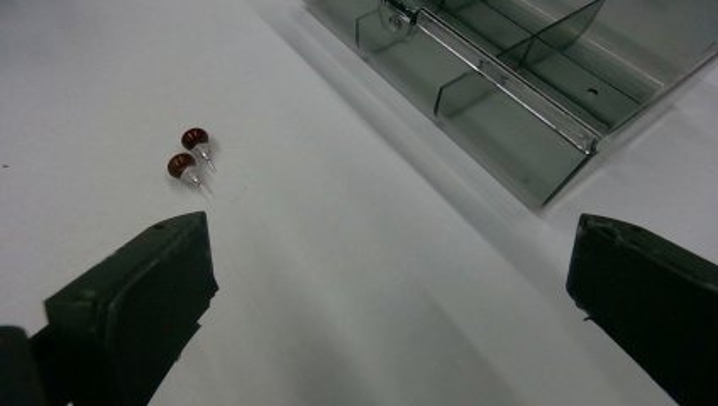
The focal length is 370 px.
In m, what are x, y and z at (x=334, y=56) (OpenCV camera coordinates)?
(-0.013, -0.080, 0.201)

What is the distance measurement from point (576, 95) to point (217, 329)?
197mm

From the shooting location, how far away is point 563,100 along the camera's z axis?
0.604ft

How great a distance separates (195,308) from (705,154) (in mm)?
224

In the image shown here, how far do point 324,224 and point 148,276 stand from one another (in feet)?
0.293

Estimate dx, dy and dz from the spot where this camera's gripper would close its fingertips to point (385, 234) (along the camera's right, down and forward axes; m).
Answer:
(0.002, 0.004, 0.036)

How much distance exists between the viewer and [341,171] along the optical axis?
0.163 metres

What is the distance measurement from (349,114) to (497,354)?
0.398ft

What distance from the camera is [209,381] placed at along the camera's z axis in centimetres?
11.9

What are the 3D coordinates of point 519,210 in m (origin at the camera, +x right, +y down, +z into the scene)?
(0.068, 0.003, 0.154)

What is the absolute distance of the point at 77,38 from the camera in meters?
0.204

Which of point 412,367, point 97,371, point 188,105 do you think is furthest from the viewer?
point 188,105

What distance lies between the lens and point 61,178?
0.157 m

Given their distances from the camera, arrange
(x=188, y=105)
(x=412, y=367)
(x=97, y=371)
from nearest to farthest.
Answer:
(x=97, y=371)
(x=412, y=367)
(x=188, y=105)

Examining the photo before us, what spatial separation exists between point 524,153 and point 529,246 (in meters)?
0.044

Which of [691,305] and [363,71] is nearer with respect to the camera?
[691,305]

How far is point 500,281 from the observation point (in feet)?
0.455

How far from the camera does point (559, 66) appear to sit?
19.5 centimetres

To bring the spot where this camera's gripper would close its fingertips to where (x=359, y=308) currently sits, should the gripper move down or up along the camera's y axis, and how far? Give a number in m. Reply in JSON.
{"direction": "down", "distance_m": 0.030}

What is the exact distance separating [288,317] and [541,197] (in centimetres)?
11.3

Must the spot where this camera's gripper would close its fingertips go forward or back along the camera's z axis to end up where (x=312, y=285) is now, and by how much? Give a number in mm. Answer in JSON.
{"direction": "forward", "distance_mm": 24}

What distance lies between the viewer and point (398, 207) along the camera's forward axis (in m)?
0.154

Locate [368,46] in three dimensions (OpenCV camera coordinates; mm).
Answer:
(6, -83, 194)

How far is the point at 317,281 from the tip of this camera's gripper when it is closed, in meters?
0.040

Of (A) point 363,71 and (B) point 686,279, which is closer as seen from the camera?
(B) point 686,279

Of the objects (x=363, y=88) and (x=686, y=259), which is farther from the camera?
(x=363, y=88)

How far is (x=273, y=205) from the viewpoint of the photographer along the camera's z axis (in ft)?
0.503
